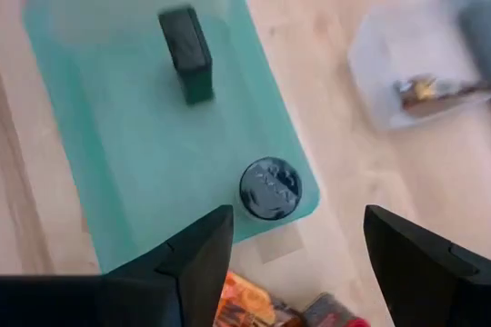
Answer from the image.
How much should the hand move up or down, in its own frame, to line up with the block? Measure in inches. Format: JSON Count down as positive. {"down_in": -2.2}
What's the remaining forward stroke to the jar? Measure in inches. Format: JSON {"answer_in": 3.5}
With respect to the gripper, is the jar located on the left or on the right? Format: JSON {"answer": "left"}
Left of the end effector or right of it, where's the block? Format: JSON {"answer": "left"}
